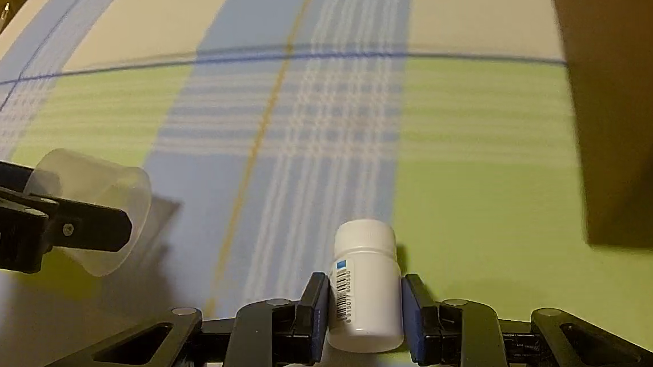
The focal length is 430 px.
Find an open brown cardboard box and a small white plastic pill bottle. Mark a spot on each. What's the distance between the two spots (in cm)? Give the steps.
Open brown cardboard box: at (645, 84), depth: about 11.6 cm
Small white plastic pill bottle: at (366, 283), depth: about 13.1 cm
Offset in the image plane: about 11.1 cm
Depth offset = 13.1 - 11.6 = 1.5 cm
Straight-line distance = sqrt(offset in the image plane^2 + depth offset^2) = sqrt(11.1^2 + 1.5^2) = 11.2 cm
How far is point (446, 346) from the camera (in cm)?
9.5
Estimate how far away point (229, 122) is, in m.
0.232
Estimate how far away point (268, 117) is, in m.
0.230
